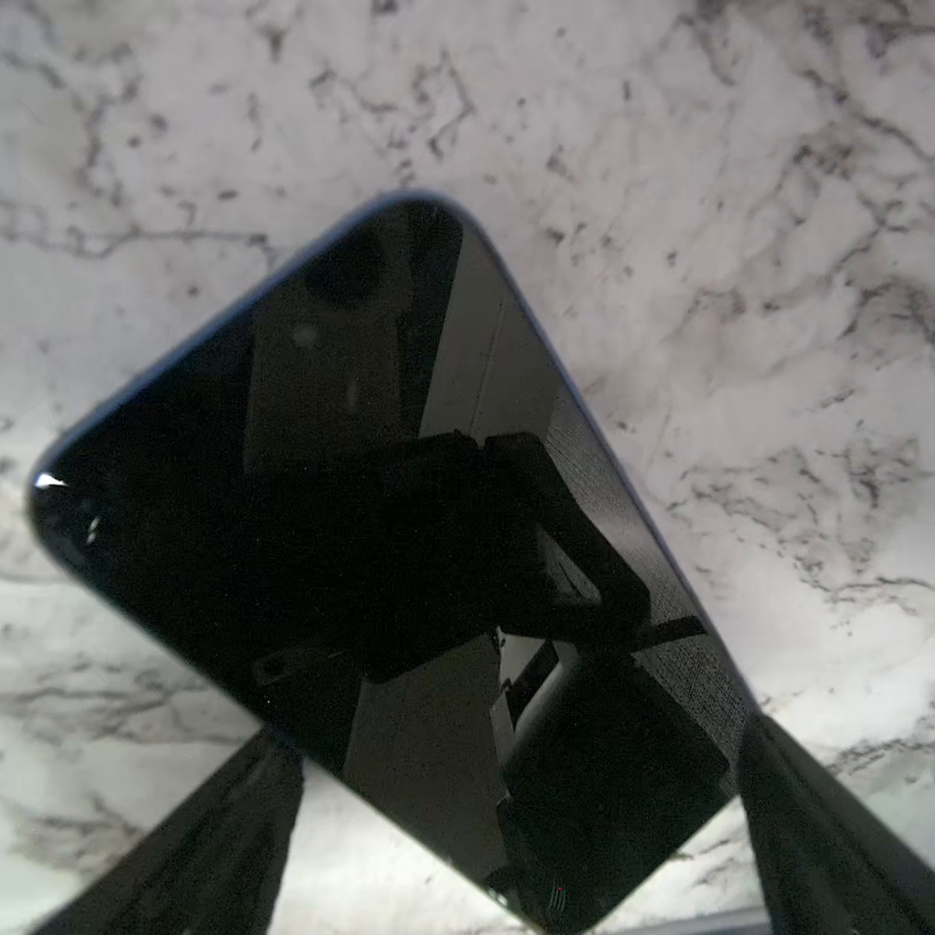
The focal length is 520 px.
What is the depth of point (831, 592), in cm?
13.2
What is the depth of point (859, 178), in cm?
10.3
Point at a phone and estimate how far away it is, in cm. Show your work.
Position in the image: (344, 501)
Opposite edges: (268, 726), (613, 460)
Apparent size = √((613 - 268)² + (726 - 460)²) = 436 px
Physical size ≈ 7.3 cm
Distance from the camera = focal length · physical size / apparent size = 520 · 7.3 / 436 = 8.7 cm
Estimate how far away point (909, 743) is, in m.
0.161
